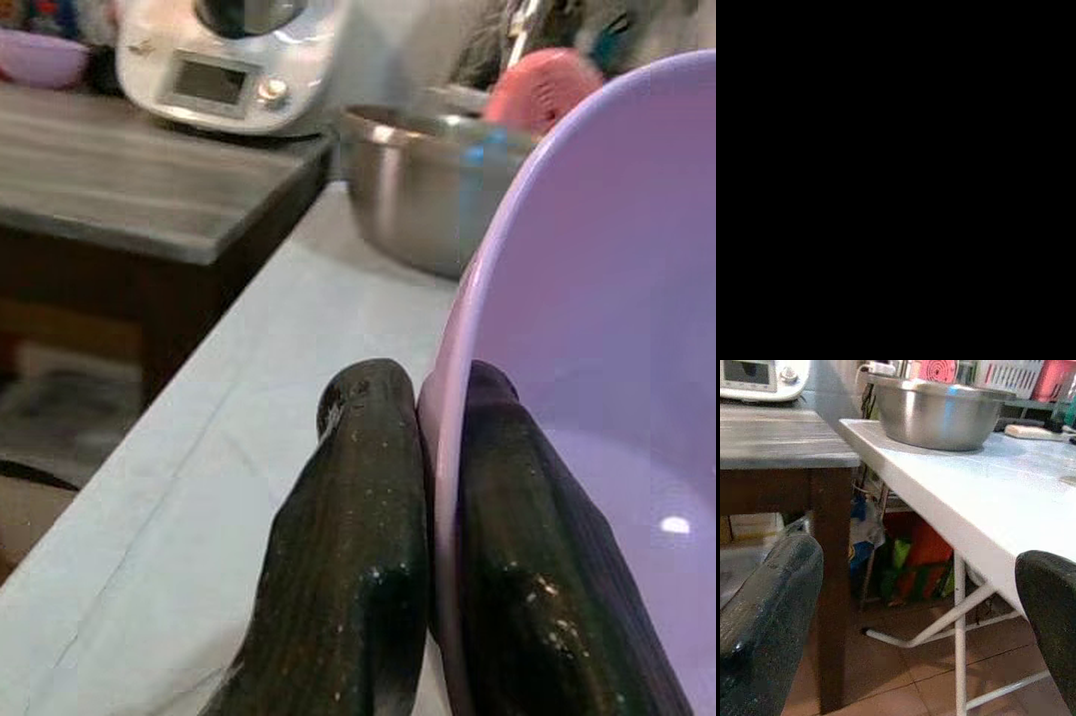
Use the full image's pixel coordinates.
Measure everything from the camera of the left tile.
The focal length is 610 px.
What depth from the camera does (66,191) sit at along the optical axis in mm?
495

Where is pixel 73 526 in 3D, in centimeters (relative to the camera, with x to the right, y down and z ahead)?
(-9.1, 5.4, 19.5)

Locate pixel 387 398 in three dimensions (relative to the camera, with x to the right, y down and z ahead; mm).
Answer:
(4, 5, 77)

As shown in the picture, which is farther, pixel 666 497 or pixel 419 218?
pixel 419 218

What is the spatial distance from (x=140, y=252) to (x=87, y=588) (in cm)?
32.5

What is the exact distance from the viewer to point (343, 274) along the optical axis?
44.7 cm

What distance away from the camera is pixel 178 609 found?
0.175 metres

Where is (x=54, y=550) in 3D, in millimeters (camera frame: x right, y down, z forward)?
(-93, 59, 185)

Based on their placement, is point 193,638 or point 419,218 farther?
point 419,218

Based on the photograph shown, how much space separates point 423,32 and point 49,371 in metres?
0.877

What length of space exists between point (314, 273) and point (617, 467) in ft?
1.086

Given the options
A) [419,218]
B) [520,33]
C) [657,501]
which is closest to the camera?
[657,501]

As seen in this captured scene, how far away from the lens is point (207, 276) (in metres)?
0.464

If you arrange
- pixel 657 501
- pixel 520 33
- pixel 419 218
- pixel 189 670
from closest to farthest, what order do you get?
pixel 657 501
pixel 189 670
pixel 419 218
pixel 520 33

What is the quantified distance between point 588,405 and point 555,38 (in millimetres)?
840

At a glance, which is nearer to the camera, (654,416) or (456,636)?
(456,636)

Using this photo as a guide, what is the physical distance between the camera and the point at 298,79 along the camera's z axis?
2.572ft

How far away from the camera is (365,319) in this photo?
383 millimetres

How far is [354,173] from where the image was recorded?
49.2 centimetres

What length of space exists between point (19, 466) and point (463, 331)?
98.2 centimetres

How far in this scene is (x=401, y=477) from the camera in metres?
0.064

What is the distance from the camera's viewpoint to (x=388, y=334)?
0.368m
